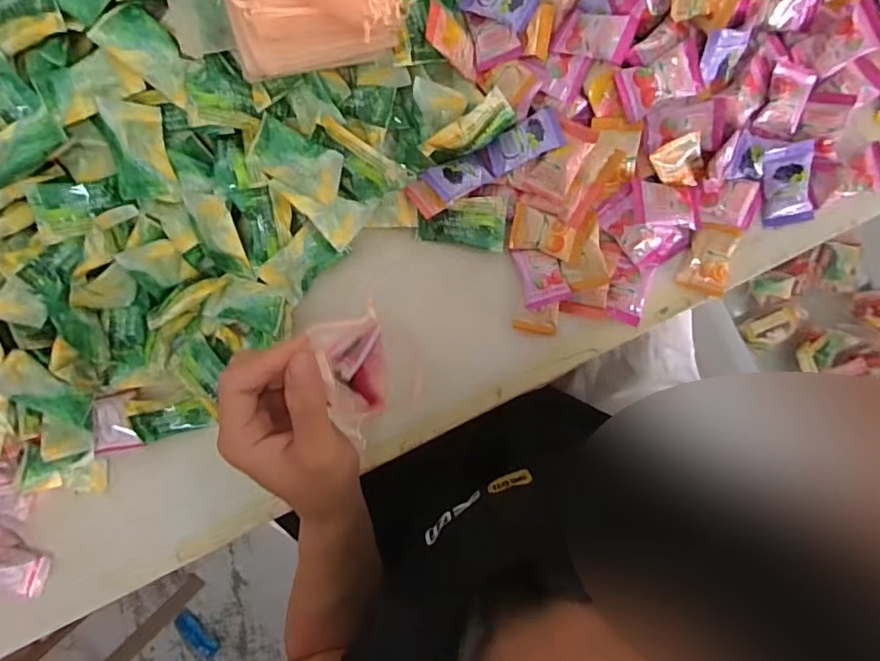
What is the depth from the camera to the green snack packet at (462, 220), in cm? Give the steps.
Edge pixels: (419, 218), (506, 232)
Real span across the view: about 6.9 cm
Apparent span = sqrt((506 - 419)^2 + (232 - 218)^2) = 88 px
Focal length: about 530 px
Distance from the camera = focal length * real span / apparent span = 530 * 6.9 / 88 = 41.6 cm
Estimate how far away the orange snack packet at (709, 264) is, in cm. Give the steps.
Edge pixels: (722, 224), (697, 292)
Real span across the view: about 5.4 cm
Apparent span = sqrt((722 - 697)^2 + (292 - 224)^2) = 72 px
Distance from the camera = focal length * real span / apparent span = 530 * 5.4 / 72 = 39.8 cm
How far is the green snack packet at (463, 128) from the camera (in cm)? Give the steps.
Edge pixels: (431, 158), (508, 100)
Real span across the view: about 6.9 cm
Apparent span = sqrt((508 - 431)^2 + (158 - 100)^2) = 96 px
Distance from the camera = focal length * real span / apparent span = 530 * 6.9 / 96 = 38.1 cm
